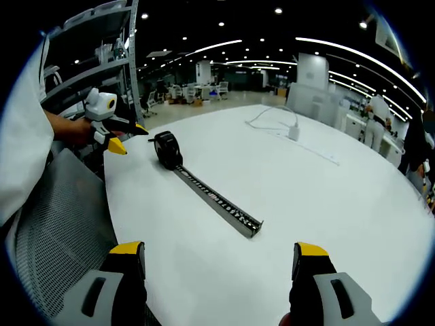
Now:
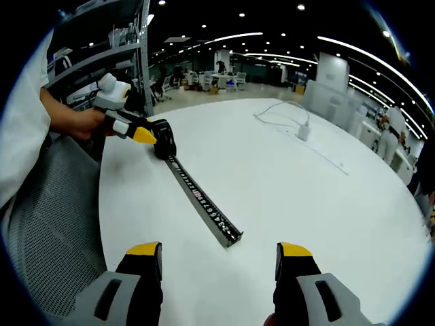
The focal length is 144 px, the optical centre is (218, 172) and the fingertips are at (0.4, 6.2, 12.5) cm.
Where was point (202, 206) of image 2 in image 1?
[221, 205]
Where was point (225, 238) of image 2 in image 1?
[248, 230]
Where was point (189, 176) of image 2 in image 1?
[201, 182]
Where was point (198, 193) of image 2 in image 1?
[213, 195]
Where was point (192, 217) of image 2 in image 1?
[212, 217]
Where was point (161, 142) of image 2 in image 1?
[168, 153]
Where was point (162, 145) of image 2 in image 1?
[168, 156]
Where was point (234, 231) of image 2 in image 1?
[254, 222]
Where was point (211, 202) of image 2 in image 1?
[227, 202]
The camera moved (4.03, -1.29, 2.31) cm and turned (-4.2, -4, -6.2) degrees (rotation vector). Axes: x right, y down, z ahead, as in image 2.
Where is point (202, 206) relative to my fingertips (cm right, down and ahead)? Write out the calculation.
In image 1: (221, 205)
Lens distortion: small
With the camera's turn undone = (221, 205) rotated by (4.2, 4, 6.2) degrees = (228, 195)
Parallax in x = 228 - 202 = 26 px
Pixels from centre = 228 - 218 = 10 px
Depth = (focal length * move right - pixels from centre * move ahead) / parallax = (144 * 4.03 - 10 * 2.31) / 26 = (580.32 - 23.1) / 26 = 557.22 / 26 = 21.4 cm
Right of the camera = (x - centre x) * depth / focal length = (202 - 218) * 21.4 / 144 = -2.4 cm
Down from the camera = (y - centre y) * depth / focal length = (206 - 172) * 21.4 / 144 = 5.1 cm
From the fingertips = (right, down, depth) - fingertips = (-2.4, 5.1, 21.4) - (0.4, 6.2, 12.5) = (-2.8, -1.1, 8.9) cm
Between the fingers? no
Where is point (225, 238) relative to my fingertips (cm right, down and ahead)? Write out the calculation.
In image 1: (248, 230)
Lens distortion: small
With the camera's turn undone = (248, 230) rotated by (4.2, 4, 6.2) degrees = (252, 222)
Parallax in x = 252 - 225 = 27 px
Pixels from centre = 252 - 218 = 34 px
Depth = (focal length * move right - pixels from centre * move ahead) / parallax = (144 * 4.03 - 34 * 2.31) / 27 = (580.32 - 78.54) / 27 = 501.78 / 27 = 18.6 cm
Right of the camera ≈ 0.9 cm
Down from the camera ≈ 9.2 cm
From the fingertips = (right, down, depth) - fingertips = (0.9, 9.2, 18.6) - (0.4, 6.2, 12.5) = (0.5, 3.0, 6.1) cm
Between the fingers? no
